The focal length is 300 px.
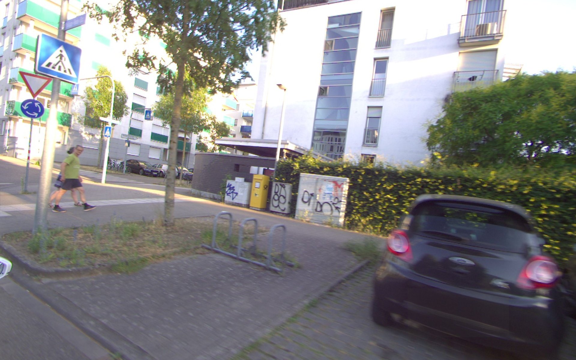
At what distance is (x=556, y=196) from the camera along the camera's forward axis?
6.90 m

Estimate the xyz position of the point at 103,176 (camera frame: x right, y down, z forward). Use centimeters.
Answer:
(-1469, -89, 2336)

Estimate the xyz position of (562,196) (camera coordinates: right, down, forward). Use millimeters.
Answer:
(6273, 197, 6796)

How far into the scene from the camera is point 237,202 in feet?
38.5

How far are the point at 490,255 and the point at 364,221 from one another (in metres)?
6.41

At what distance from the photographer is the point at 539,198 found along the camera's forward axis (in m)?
7.02

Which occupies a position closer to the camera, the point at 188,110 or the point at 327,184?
the point at 327,184

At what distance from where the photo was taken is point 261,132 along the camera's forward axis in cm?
2087

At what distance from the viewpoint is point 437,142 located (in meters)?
11.4

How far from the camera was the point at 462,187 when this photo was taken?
7810 mm

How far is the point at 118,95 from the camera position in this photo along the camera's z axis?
27171 millimetres

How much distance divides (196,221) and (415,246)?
20.0 feet

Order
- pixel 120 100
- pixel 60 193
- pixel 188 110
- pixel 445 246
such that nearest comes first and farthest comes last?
pixel 445 246
pixel 60 193
pixel 188 110
pixel 120 100

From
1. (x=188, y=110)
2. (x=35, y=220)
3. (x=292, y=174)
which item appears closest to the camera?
(x=35, y=220)

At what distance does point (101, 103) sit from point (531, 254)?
99.6 feet

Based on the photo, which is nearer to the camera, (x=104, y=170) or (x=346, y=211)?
(x=346, y=211)

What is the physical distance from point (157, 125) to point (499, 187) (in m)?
38.9

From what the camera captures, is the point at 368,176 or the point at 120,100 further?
the point at 120,100

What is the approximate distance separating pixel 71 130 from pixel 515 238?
3662cm

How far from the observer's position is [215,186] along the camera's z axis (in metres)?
13.0

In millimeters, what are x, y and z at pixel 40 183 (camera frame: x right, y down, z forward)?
(-11661, -195, 13867)

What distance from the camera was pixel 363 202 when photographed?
9.08 metres

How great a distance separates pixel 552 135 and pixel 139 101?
38540 mm
